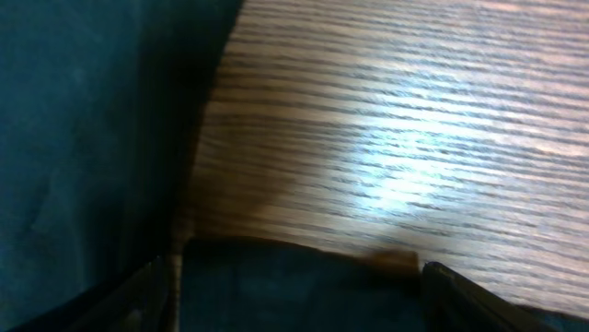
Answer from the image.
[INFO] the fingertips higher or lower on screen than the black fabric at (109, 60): Lower
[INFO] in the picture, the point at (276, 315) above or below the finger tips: Below
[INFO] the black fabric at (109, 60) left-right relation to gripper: Left
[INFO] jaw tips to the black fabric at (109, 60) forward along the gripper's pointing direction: 24mm
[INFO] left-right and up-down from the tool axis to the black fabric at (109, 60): Left 56mm and up 62mm
